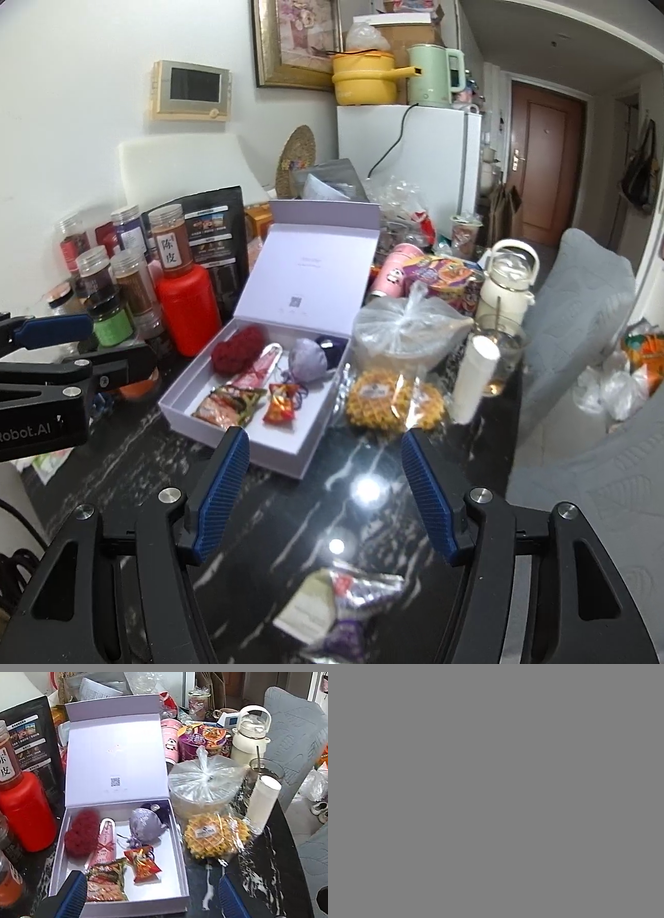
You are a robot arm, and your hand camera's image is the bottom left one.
estimated width of the red crocheted heart at (81, 835) = 6.2 centimetres.
distant one of the bagged bowl at (203, 783), the white jug at (251, 734) = The white jug.
deeper object, the open lavender gift box at (137, 912) vs the lavender sachet at (146, 826) = The lavender sachet.
the red bottle at (26, 810) depth estimate = 39.1 centimetres.
